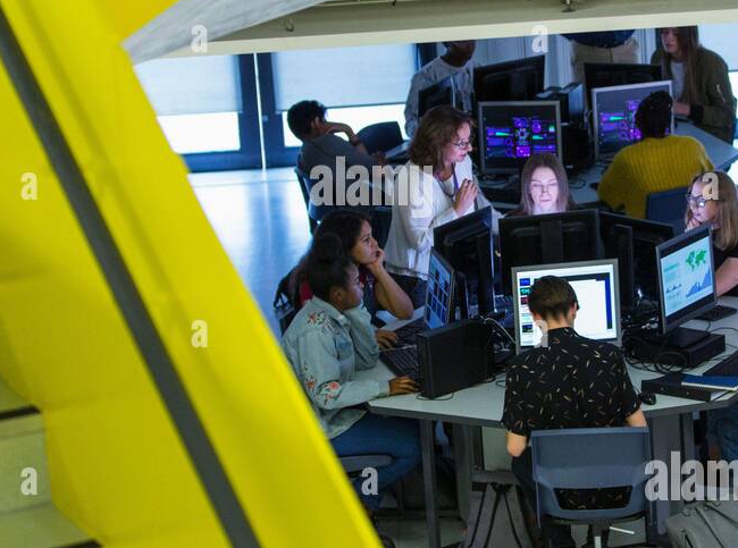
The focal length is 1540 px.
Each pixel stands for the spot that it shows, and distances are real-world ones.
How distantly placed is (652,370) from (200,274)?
199 inches

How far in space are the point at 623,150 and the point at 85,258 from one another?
6616 mm

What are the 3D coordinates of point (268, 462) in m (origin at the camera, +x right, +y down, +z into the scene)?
(-0.13, 0.25, 2.06)

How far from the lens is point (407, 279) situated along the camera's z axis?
8.26 m

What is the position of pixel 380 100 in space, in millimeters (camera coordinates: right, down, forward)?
(117, -1700, 15076)

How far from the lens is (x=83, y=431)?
8.49 ft

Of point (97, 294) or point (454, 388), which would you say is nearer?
point (97, 294)

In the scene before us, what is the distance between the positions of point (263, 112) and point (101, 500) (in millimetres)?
12640

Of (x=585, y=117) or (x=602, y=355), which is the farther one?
(x=585, y=117)

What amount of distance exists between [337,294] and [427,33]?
1.20 m

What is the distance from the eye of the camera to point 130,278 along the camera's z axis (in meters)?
2.30

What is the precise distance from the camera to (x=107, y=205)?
7.67 ft

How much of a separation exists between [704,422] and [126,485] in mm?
5218

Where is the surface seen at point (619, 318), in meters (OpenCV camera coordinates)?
(1.11, 0.20, 6.87)

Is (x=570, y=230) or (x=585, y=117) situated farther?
(x=585, y=117)

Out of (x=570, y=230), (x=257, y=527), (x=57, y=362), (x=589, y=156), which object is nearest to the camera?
(x=257, y=527)

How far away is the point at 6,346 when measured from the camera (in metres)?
2.92

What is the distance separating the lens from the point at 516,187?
9.57 meters

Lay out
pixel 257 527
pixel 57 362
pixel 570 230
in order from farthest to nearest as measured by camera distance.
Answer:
pixel 570 230 > pixel 57 362 > pixel 257 527

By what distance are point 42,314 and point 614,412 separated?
3.74 meters

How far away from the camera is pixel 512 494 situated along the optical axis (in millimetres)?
6548

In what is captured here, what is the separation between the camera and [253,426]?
2.07 m

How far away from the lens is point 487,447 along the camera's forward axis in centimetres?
701
